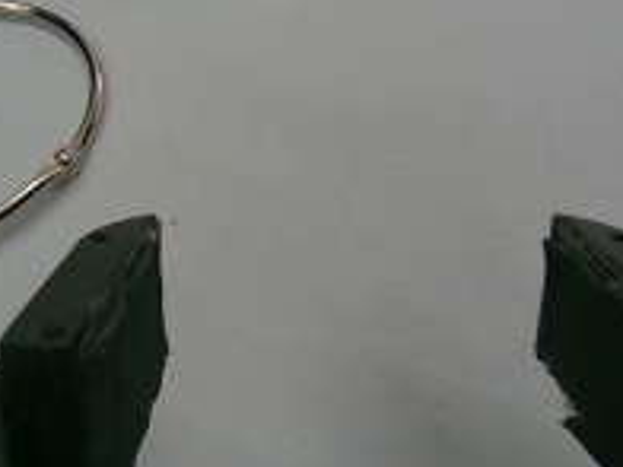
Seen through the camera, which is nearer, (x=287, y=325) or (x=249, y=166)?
(x=287, y=325)

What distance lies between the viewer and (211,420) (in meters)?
0.134

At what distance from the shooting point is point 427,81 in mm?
177

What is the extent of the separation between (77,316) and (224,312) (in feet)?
0.253

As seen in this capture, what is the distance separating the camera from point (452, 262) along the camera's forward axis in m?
0.150

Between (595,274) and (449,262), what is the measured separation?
0.067 meters

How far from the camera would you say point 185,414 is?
0.443 feet

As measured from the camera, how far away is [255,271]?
0.495 feet

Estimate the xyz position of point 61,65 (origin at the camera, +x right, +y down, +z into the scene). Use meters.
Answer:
(-0.069, -0.046, 0.188)

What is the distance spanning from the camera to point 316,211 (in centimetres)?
15.8

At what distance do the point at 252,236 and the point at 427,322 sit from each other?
0.141 feet

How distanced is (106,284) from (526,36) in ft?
0.479

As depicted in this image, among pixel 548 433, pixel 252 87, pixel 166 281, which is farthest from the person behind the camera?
pixel 252 87

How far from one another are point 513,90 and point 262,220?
0.072m

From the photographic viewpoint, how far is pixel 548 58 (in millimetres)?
179

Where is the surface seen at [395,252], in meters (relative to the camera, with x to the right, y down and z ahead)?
(0.018, 0.004, 0.152)

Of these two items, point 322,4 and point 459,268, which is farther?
point 322,4

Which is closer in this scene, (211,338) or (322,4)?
(211,338)

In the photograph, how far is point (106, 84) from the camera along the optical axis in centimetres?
18.3

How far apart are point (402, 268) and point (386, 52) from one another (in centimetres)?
6.5

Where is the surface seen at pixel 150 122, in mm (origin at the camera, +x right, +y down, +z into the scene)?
(-41, -28, 175)

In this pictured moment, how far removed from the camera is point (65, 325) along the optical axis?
2.67 inches

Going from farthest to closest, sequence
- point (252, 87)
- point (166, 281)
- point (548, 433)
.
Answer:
1. point (252, 87)
2. point (166, 281)
3. point (548, 433)
